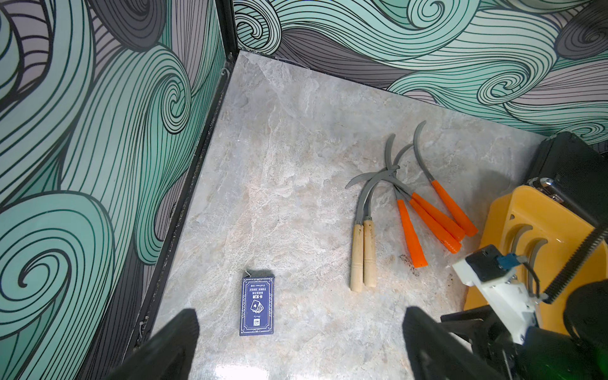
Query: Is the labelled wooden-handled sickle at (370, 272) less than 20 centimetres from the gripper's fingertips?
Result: Nope
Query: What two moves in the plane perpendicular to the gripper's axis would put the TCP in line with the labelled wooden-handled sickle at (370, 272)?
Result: Right by 14.2 centimetres and down by 23.8 centimetres
